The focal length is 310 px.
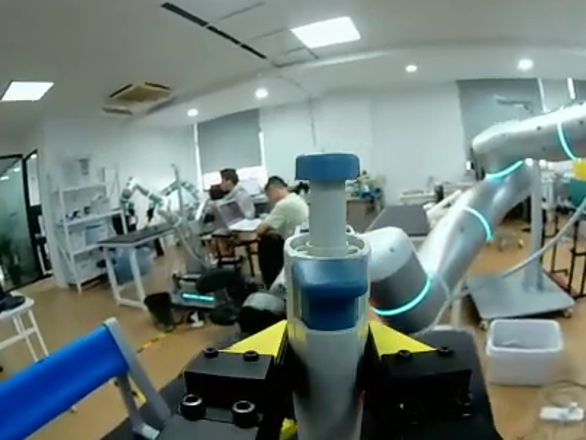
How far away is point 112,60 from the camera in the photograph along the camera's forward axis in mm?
2455

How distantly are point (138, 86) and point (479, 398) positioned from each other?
436.7cm

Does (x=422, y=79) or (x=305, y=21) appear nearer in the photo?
(x=305, y=21)

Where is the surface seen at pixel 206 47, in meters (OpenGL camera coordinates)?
(-0.958, 1.802, -2.805)

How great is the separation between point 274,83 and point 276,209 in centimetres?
254.5

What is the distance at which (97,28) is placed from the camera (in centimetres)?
177.9

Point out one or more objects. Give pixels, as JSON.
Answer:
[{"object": "pipette", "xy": [325, 353]}]

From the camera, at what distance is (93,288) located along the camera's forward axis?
12.261ft

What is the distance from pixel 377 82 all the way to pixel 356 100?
54.4cm

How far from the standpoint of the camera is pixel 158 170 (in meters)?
5.680

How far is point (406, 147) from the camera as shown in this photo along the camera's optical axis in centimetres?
492.3

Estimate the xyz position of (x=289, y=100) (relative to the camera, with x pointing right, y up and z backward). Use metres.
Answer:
(-0.097, 2.205, -5.436)

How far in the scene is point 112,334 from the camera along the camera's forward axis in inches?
14.60

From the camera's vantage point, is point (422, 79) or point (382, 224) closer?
point (382, 224)

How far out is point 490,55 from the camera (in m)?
3.073

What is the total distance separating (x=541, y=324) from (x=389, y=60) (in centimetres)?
353.9

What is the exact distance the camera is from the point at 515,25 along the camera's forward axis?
2.176m

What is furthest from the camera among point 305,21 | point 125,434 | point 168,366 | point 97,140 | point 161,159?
point 161,159
